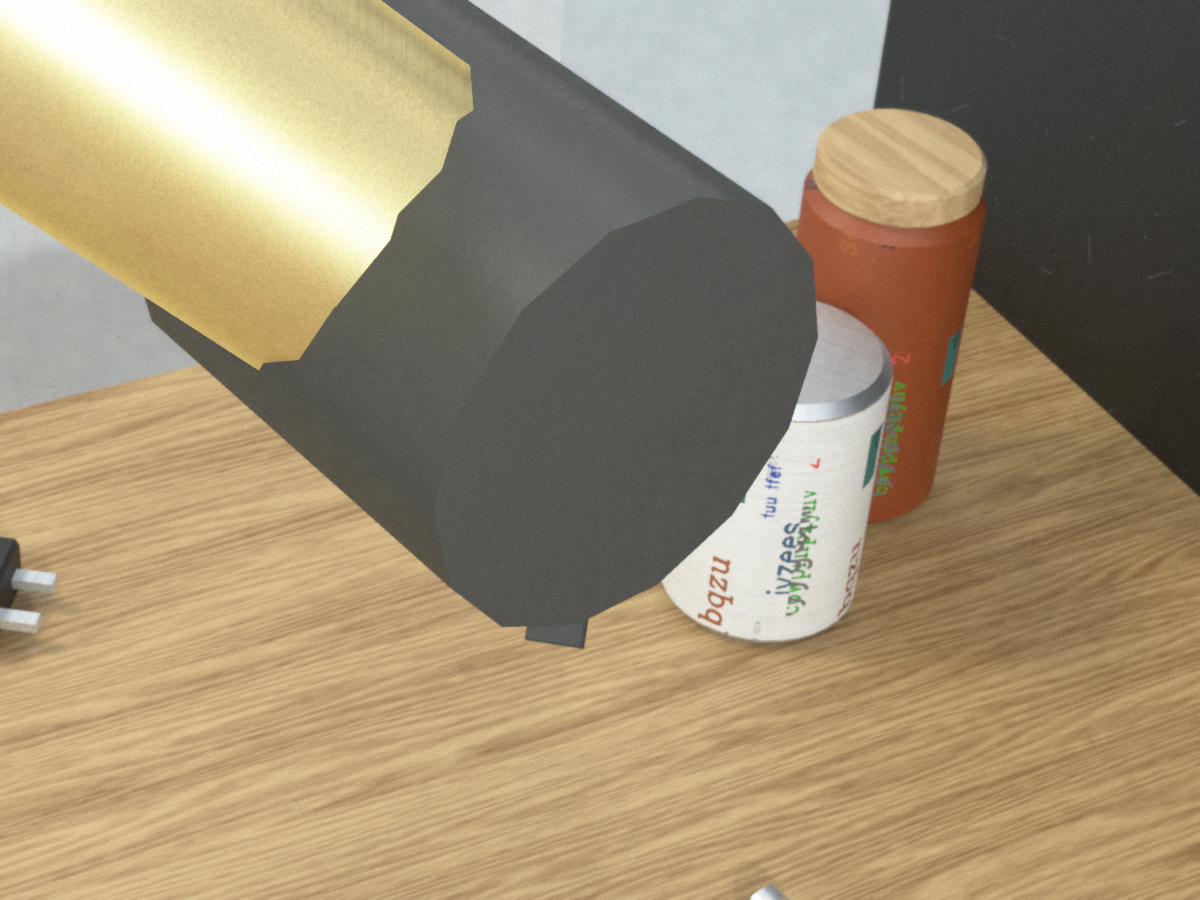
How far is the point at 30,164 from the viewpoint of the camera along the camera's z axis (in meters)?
0.421

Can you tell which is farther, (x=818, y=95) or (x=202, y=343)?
(x=818, y=95)

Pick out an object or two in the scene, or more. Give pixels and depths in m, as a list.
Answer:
- jar (899, 269): 0.988 m

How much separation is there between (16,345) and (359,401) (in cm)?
108.3

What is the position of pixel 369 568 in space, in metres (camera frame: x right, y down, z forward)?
(-0.086, 0.044, 1.025)

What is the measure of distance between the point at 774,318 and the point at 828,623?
560 mm

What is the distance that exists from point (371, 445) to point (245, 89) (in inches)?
2.35

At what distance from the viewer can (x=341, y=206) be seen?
0.429 metres

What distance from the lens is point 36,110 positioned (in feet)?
1.353

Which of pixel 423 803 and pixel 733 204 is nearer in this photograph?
pixel 733 204

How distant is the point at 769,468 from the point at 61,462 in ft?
0.947

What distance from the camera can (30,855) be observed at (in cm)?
89.7

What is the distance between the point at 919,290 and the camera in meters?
0.995

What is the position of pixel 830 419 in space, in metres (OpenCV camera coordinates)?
(0.080, -0.011, 0.944)

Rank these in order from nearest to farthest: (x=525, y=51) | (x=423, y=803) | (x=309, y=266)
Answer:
(x=309, y=266), (x=525, y=51), (x=423, y=803)

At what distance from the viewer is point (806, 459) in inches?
37.48

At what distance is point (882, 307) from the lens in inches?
39.32

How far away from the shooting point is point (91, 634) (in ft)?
3.229
